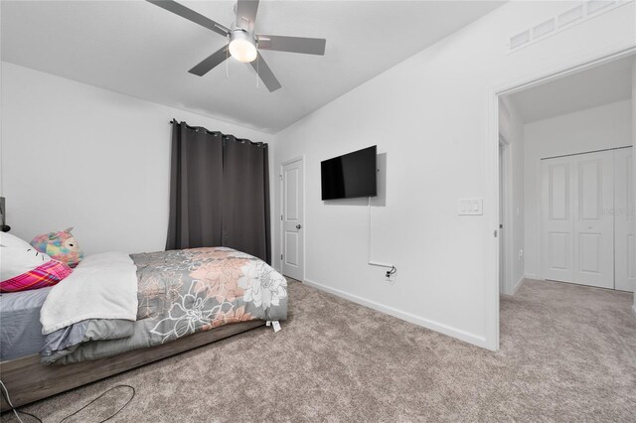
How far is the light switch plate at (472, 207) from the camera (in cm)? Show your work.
Opposite edges: (457, 206), (483, 206)
Real span ≈ 20.5 cm
Span in the image = 483 - 457 = 26 px
Focal length ≈ 230 px
Distance from the camera = focal length · real span / span in the image = 230 · 20.5 / 26 = 181.3 cm
